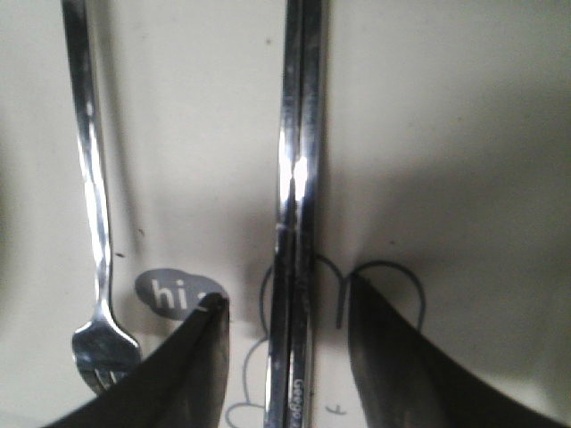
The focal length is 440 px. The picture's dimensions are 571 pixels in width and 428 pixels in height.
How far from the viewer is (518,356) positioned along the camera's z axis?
12.0cm

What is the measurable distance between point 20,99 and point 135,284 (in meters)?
0.067

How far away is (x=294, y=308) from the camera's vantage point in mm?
130

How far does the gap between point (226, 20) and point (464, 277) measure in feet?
0.303

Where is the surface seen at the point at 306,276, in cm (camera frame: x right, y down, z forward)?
(0.7, 2.1, 12.6)

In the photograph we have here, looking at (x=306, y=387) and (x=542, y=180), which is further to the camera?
(x=306, y=387)

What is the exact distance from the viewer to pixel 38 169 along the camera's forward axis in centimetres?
14.0

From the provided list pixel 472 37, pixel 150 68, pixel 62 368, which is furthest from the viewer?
pixel 62 368

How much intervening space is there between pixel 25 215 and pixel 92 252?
26mm

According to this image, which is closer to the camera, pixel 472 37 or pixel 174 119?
pixel 472 37

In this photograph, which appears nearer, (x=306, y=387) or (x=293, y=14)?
(x=293, y=14)

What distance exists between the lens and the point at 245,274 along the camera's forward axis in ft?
0.440

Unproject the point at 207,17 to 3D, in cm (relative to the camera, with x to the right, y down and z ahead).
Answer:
(-2.0, -4.8, 11.4)

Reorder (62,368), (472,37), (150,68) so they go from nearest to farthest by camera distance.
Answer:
1. (472,37)
2. (150,68)
3. (62,368)

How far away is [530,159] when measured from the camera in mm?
107

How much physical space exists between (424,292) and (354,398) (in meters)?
0.043

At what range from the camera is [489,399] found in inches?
2.62

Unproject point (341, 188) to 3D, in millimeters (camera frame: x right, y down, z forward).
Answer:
(16, -4, 120)

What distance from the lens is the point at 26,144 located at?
0.138 m

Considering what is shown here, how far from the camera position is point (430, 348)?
8.3 centimetres

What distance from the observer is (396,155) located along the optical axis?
0.373ft

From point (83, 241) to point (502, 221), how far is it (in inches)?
4.93

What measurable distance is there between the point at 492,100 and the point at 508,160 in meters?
0.015
